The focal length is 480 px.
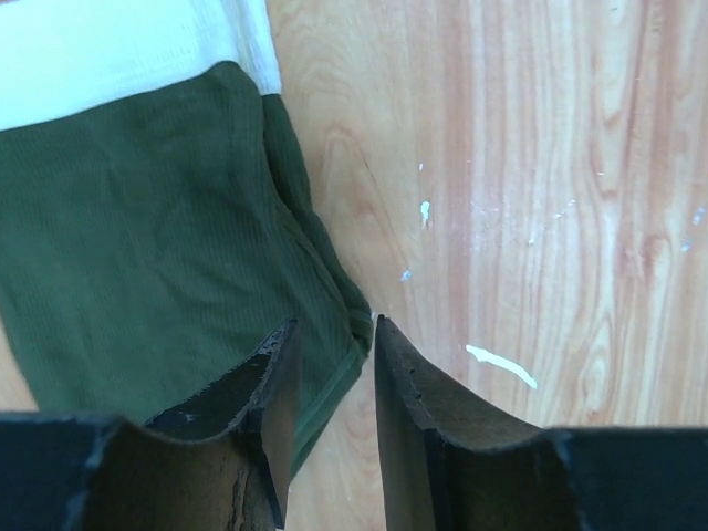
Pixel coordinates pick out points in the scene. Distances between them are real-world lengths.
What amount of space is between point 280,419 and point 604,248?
139 millimetres

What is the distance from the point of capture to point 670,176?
0.164 metres

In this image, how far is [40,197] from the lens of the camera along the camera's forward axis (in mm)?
174

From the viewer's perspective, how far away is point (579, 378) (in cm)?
19.3

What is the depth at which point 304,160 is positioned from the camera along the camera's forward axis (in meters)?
0.171

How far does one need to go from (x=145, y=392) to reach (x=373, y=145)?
142 millimetres

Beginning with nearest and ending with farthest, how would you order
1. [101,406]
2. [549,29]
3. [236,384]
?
[236,384]
[549,29]
[101,406]

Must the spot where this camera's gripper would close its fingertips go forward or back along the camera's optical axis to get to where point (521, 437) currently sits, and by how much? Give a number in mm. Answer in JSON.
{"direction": "back", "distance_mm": 84}

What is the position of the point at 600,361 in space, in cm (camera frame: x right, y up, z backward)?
(9.7, -3.8, -19.0)

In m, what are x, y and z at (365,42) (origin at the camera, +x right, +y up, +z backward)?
(0.004, 0.073, -0.157)

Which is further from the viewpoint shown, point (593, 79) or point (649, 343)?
point (649, 343)

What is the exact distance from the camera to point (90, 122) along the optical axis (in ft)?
0.532

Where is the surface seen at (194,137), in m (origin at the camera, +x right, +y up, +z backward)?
(-0.055, 0.044, -0.163)

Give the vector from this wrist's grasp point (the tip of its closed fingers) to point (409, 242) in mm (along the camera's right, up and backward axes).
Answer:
(26, 27, -30)

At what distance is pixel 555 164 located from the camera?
0.166m

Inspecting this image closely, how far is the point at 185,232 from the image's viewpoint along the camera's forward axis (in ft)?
0.574

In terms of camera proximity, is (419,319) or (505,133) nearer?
(505,133)

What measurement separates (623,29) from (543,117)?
0.034 meters

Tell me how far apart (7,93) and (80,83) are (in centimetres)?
2.5

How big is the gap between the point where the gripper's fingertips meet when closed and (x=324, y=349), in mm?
37

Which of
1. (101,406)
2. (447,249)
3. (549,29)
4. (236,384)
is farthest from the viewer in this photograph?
(101,406)

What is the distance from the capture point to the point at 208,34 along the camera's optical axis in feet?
0.510

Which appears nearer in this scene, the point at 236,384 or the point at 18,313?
the point at 236,384

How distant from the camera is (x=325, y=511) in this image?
0.744ft

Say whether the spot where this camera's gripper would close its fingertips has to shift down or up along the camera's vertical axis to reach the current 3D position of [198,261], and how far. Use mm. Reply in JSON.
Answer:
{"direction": "up", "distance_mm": 20}

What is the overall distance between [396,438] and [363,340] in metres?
0.098

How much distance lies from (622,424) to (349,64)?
17.9cm
